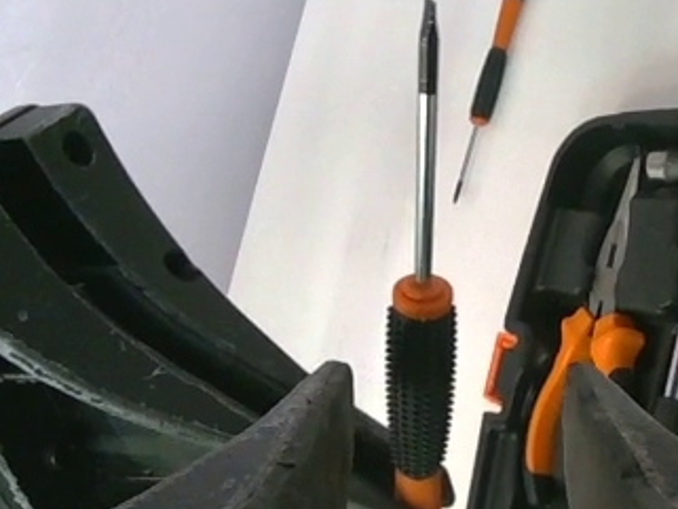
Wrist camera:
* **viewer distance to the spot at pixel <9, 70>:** 73.2cm
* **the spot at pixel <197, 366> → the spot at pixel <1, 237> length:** 4.7cm
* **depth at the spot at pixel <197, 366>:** 18.6cm
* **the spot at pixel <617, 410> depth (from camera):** 10.9cm
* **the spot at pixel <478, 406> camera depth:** 44.4cm
